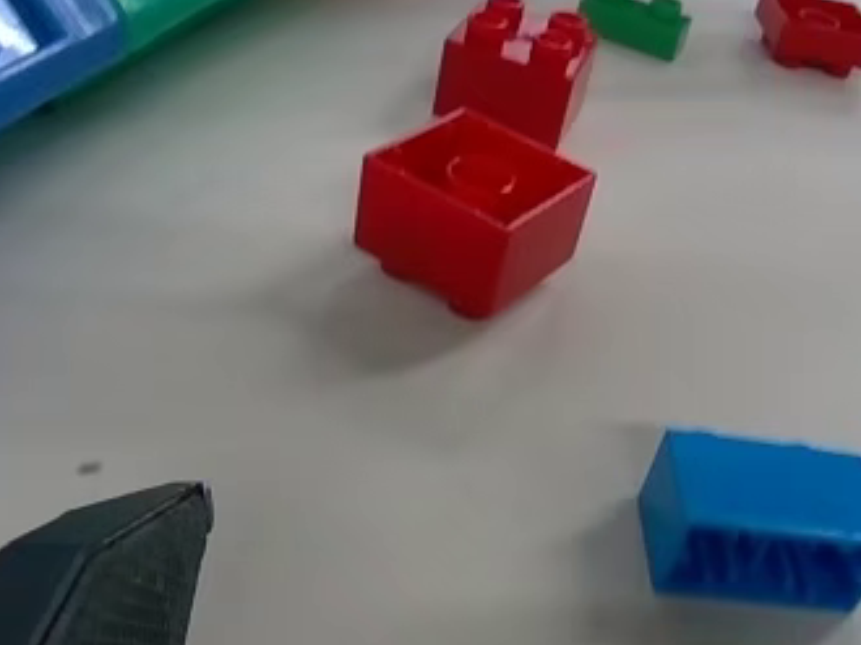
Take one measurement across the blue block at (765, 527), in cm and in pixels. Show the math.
True size ≈ 2.5 cm
Edges: (757, 605), (775, 441)
Size in pixels = sqrt((775 - 757)^2 + (605 - 441)^2) = 165 px
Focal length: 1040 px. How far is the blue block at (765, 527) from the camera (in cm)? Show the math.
Distance from the camera = focal length * true size / size in pixels = 1040 * 2.5 / 165 = 15.8 cm
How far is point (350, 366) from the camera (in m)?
0.180
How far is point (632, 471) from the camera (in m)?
0.173
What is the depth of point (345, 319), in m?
0.189
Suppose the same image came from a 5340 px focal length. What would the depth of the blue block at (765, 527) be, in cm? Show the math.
Distance from the camera = focal length * true size / size in pixels = 5340 * 2.5 / 165 = 80.9 cm
